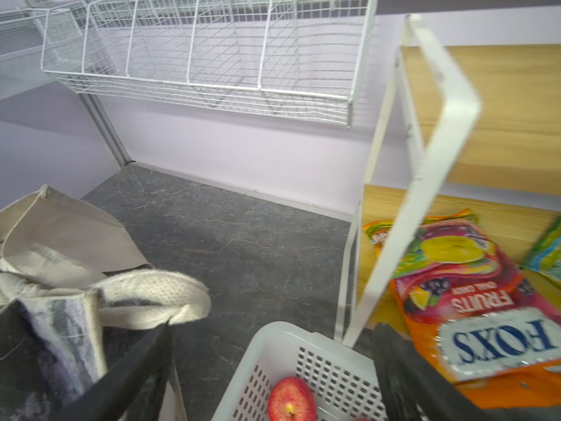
what depth is the spot at (8, 268) at
Around 208 millimetres.
Between the spot at (519, 53) and the spot at (115, 204), which is further from where the shot was taken?
the spot at (115, 204)
ok so the spot at (447, 274) and the spot at (73, 131), which one is further away from the camera in this shot
The spot at (73, 131).
From this vantage point, how far off is the spot at (529, 171)?
Roughly 102 millimetres from the viewpoint.
How far away does the spot at (122, 378) sit from the point where this was shot?
Maybe 66 millimetres.
I want to know how far the spot at (73, 131) is from the spot at (529, 171).
Close to 914 millimetres.
Q: distance between the spot at (115, 204) and the spot at (8, 268)?
Somewhere around 468 millimetres.
